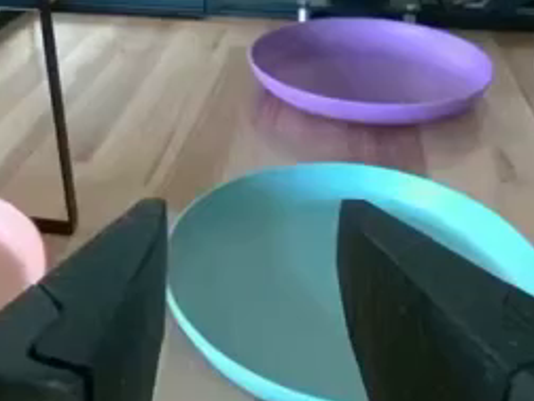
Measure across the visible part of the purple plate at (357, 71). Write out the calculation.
True size ≈ 18.8 cm
Edge pixels: (255, 72), (490, 72)
Size in the image = 490 − 255 = 235 px
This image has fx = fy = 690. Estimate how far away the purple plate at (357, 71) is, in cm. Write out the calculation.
Depth = focal length × true size ÷ size in the image = 690 × 18.8 ÷ 235 = 55.2 cm
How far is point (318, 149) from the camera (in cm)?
48.1
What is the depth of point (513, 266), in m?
0.345
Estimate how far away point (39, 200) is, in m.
0.429
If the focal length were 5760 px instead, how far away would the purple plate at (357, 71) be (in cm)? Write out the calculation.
Depth = focal length × true size ÷ size in the image = 5760 × 18.8 ÷ 235 = 460.8 cm
